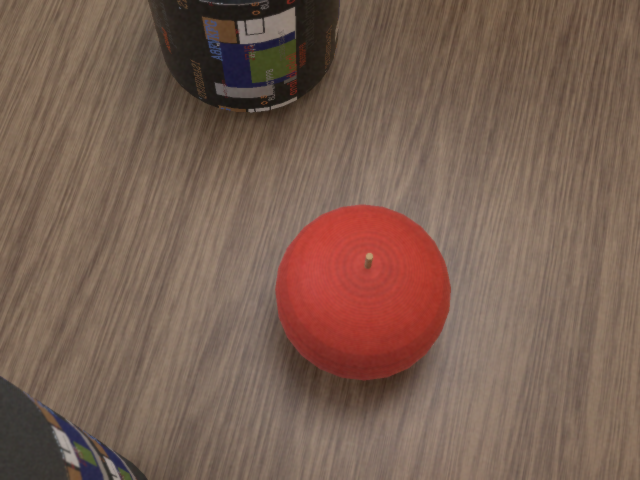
Prompt: In three-dimensional space, how far apart are point column 373, row 390 and point column 433, row 286? (Unit: meters)
Response: ~0.064 m

Prompt: Guess how far point column 384, row 325 is from the lens. (Unit: meters)
Response: It's about 0.319 m away.

Prompt: Depth of point column 514, row 308 from the viewer? (Unit: meters)
Response: Approximately 0.381 m.

Prompt: Along the viewing direction, how far away is point column 373, row 390? (Unit: meters)
Response: Roughly 0.368 m.

Prompt: Point column 17, row 457 or point column 344, row 363: which one is farther away from the camera?
Response: The farther one is point column 344, row 363.

Prompt: Tell me how far into the scene point column 312, row 326 sits, measured from the camera. (Unit: meters)
Response: It's roughly 0.324 m from the lens.

